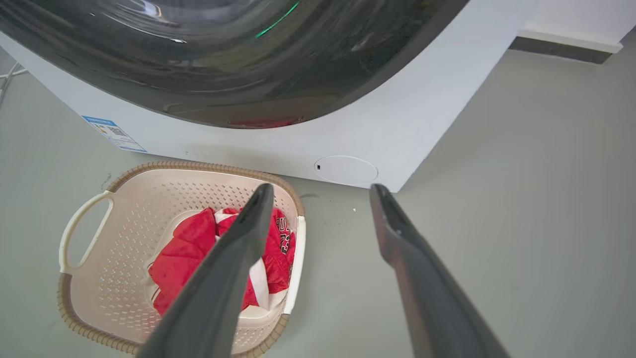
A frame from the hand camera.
In the real scene, the spot at (200,210) and the spot at (230,273) are separated by 47.3 cm, point to point.
The z-distance from the camera to the spot at (182,217) is 48.8 cm.
The distance from the spot at (143,101) to the spot at (255,310) is 34.4 cm.
